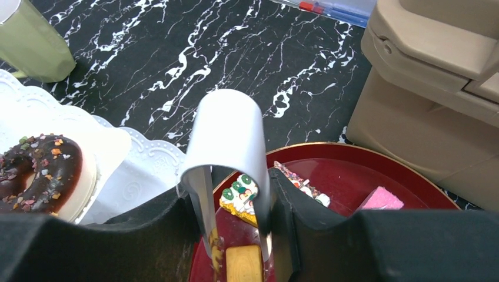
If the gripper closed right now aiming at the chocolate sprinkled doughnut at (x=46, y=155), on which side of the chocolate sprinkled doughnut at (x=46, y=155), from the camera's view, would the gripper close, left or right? right
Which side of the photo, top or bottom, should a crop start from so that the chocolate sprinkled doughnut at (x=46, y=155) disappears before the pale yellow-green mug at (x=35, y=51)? bottom
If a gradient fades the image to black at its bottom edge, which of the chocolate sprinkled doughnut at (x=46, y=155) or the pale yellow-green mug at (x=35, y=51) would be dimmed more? the chocolate sprinkled doughnut
